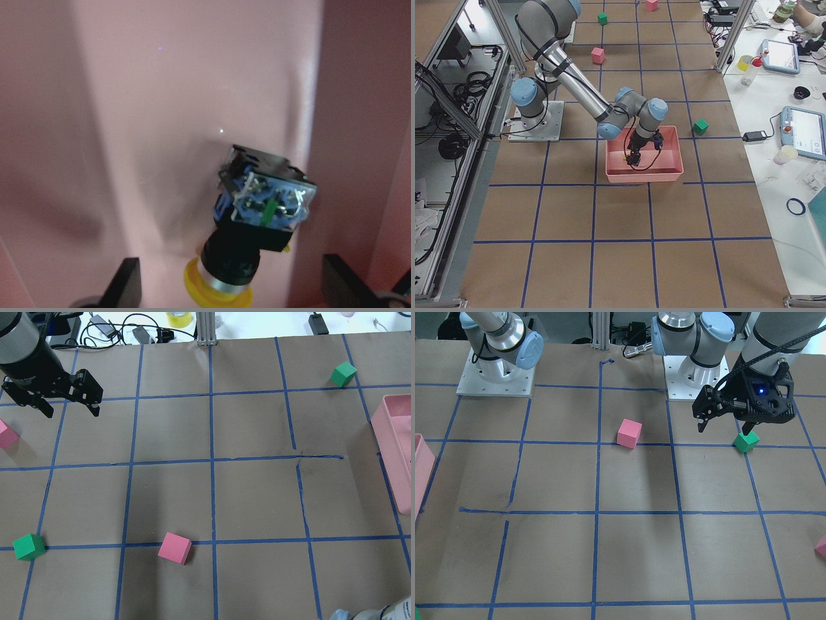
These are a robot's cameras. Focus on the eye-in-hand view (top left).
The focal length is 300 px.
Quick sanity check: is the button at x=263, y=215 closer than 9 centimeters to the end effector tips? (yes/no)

yes

